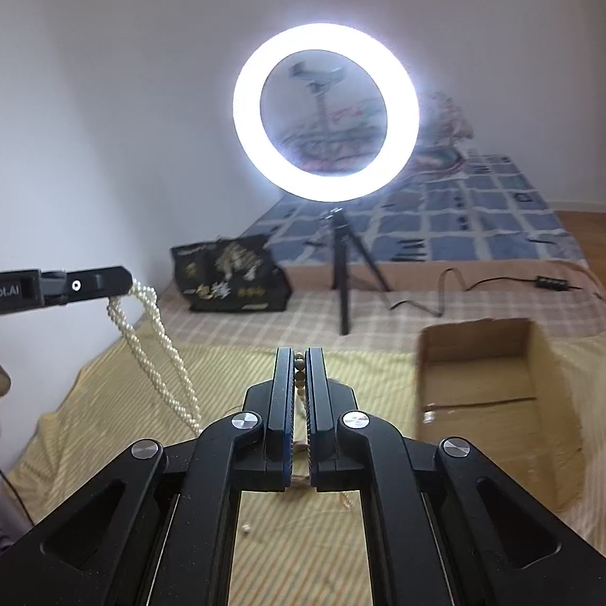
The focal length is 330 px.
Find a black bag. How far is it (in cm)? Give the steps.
Position in the image: (225, 276)
Edges: (227, 239), (236, 311)
Size in the image = sqrt((236 - 227)^2 + (311 - 239)^2) = 73 px
True size: about 14.4 cm
Distance from the camera = focal length * true size / size in the image = 330 * 14.4 / 73 = 65.1 cm
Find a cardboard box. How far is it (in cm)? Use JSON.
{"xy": [490, 383], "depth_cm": 34.8}
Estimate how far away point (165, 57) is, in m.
0.72
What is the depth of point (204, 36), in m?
0.85
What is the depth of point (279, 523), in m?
0.27
